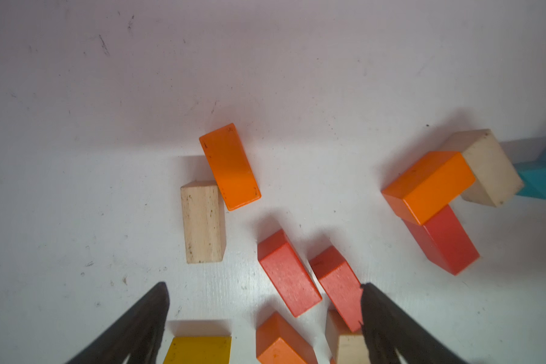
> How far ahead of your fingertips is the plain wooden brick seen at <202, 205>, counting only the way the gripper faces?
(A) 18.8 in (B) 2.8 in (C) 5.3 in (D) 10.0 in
(B)
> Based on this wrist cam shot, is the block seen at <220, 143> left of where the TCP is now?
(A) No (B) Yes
(B)
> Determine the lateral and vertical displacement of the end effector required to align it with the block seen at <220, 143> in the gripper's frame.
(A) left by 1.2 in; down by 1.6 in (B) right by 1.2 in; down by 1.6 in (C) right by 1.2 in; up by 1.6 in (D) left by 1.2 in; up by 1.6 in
(D)
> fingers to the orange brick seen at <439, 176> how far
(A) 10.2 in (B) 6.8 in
(B)
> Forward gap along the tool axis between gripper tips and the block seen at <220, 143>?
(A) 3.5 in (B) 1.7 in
(A)
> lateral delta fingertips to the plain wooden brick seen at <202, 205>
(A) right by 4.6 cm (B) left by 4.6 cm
(B)
